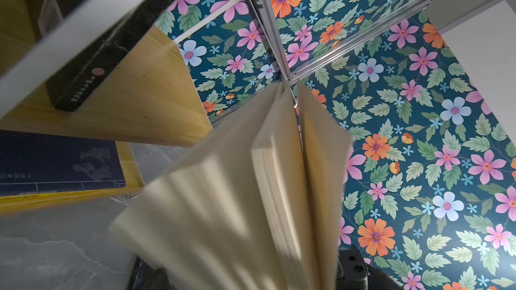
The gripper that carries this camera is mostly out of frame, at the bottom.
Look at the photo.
> Looking at this frame, how far are the fingertips from the navy book @ (x=22, y=163)?
Approximately 0.297 metres
